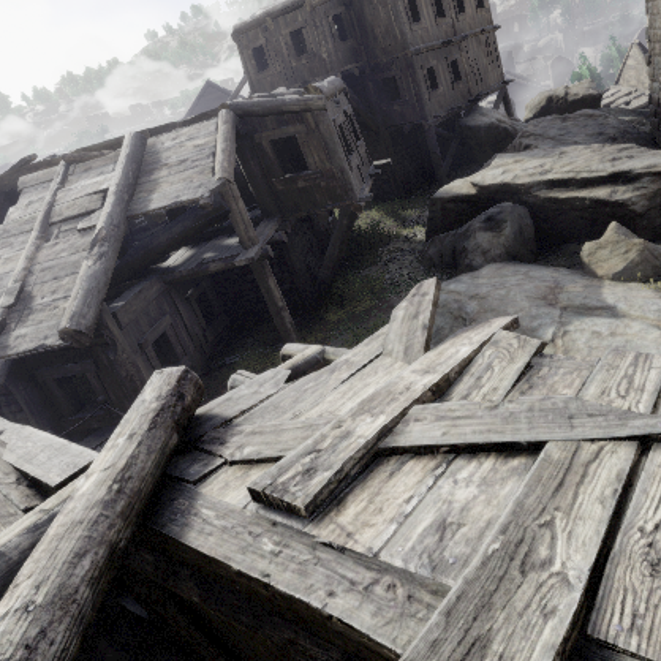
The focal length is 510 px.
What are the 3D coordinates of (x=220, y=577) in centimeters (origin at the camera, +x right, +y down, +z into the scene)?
(-63, 148, 325)

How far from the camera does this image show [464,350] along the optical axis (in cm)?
451

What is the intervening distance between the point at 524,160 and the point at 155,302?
1106 cm

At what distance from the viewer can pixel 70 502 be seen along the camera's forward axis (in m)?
3.29

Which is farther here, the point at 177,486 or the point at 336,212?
the point at 336,212

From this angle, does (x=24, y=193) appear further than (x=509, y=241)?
Yes

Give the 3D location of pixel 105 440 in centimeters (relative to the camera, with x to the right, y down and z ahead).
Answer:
(-459, 225, 1141)

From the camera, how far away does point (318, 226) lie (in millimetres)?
17375

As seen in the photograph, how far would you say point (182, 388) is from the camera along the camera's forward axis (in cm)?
429

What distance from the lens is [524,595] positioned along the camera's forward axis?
2045 mm

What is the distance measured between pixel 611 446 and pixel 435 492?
1.07 m

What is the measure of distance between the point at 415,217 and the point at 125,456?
17.9 meters

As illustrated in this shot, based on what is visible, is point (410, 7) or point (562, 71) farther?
point (562, 71)

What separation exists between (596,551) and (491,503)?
2.11ft

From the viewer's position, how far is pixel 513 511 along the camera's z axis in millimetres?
2516

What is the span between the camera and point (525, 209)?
42.1 ft

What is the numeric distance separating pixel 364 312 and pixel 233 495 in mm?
10331

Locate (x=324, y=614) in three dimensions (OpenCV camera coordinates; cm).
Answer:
(-1, 137, 255)

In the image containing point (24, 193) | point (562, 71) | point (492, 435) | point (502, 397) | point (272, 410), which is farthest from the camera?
point (562, 71)

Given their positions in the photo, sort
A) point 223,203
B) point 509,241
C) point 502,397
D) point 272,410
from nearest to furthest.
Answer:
point 502,397
point 272,410
point 223,203
point 509,241

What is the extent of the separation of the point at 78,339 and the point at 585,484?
31.4 feet

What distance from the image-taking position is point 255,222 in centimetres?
1400

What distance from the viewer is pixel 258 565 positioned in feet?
9.46
